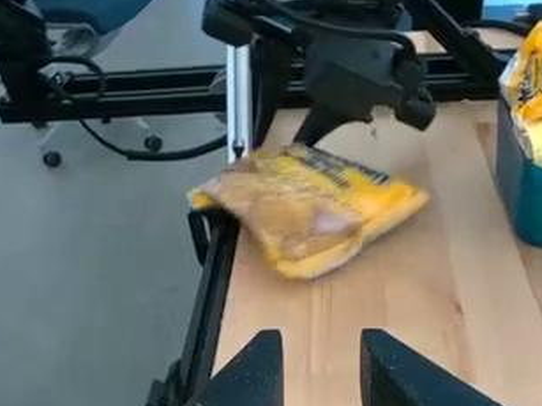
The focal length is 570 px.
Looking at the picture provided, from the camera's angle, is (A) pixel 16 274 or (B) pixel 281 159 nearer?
(B) pixel 281 159

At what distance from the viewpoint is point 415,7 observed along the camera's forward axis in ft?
1.673

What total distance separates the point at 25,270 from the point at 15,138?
85.6 cm

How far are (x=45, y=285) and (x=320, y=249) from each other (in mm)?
1347

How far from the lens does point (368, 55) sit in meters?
0.386

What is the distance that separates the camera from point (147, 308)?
1.445 m

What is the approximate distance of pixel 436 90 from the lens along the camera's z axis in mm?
568

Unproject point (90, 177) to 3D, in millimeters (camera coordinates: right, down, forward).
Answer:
(-618, -85, 1984)

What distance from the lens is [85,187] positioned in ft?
6.346

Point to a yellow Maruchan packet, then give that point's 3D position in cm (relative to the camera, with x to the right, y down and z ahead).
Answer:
(313, 210), at (2.9, 0.6, 39.9)

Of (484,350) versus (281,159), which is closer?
(484,350)

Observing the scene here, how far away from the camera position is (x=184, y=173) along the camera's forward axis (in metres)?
1.942

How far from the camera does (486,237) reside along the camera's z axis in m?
0.402

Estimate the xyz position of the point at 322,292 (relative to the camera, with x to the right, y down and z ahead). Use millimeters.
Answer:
(34, 59, 374)

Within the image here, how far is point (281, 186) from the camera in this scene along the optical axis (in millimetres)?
424

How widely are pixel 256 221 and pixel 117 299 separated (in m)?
1.166

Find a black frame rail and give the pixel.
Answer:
(216, 313)

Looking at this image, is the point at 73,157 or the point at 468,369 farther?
the point at 73,157

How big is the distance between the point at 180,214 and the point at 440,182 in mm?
1366
